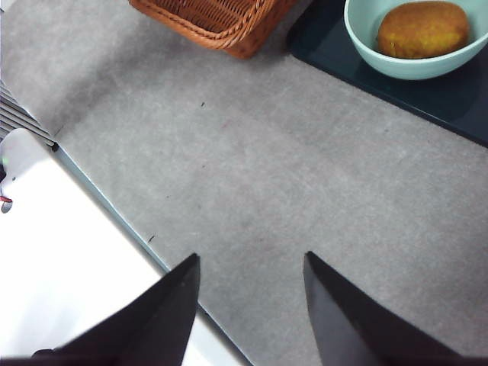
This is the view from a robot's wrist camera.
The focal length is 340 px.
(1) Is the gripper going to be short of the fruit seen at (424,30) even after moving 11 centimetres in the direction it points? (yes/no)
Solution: Yes
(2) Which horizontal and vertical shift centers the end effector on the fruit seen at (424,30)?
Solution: Right 13.8 centimetres and up 8.6 centimetres
